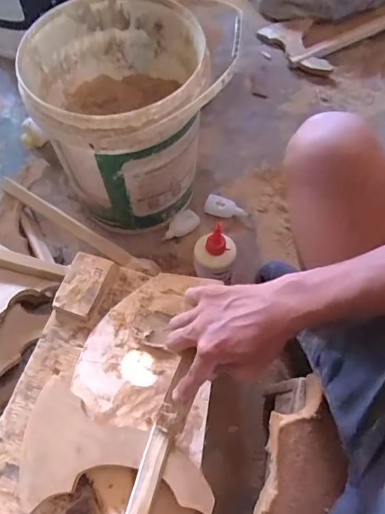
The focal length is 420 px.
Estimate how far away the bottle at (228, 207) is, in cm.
88.9
